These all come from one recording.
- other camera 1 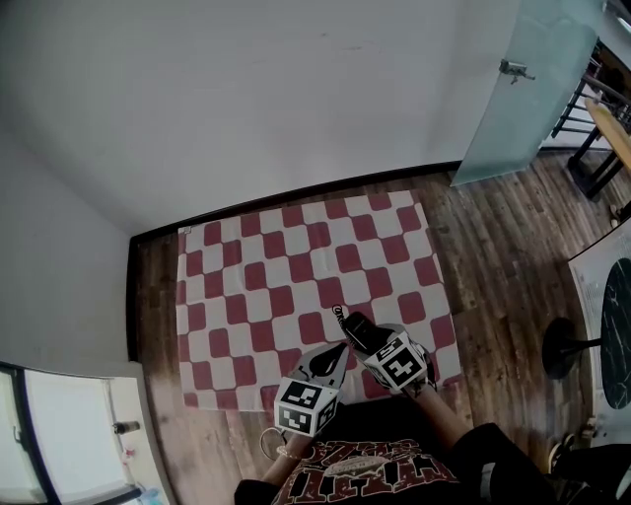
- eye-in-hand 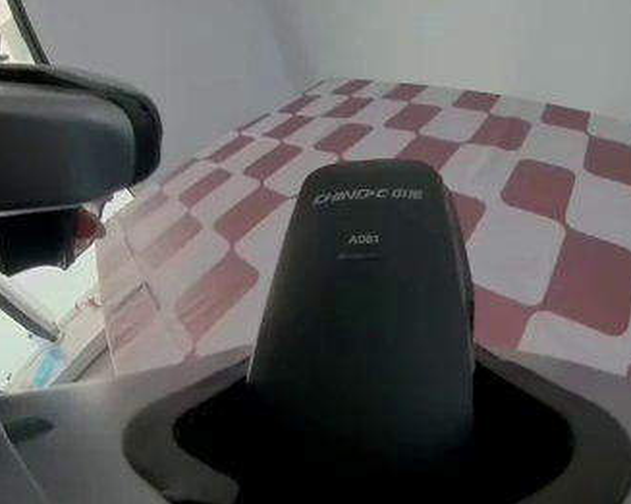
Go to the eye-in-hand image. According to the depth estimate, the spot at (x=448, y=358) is 0.072 metres from the camera.
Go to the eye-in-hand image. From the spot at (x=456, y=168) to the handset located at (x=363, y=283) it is 0.263 metres.
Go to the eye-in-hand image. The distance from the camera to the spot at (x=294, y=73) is 1.440 metres.
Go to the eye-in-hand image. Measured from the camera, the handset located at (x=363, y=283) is 0.085 metres away.
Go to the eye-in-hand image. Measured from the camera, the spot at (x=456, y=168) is 0.285 metres away.
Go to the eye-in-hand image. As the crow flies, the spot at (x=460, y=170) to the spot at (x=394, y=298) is 0.259 metres.
